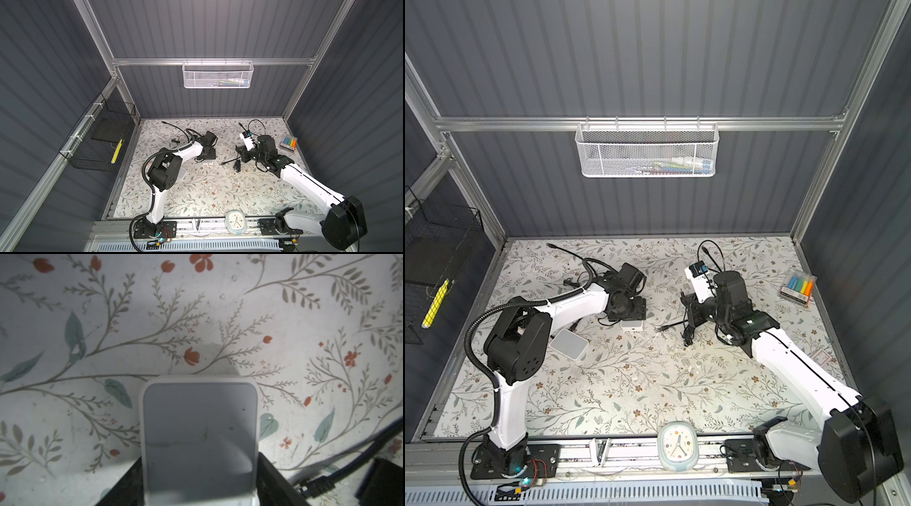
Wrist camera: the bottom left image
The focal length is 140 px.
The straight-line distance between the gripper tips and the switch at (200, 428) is 1.2 in.
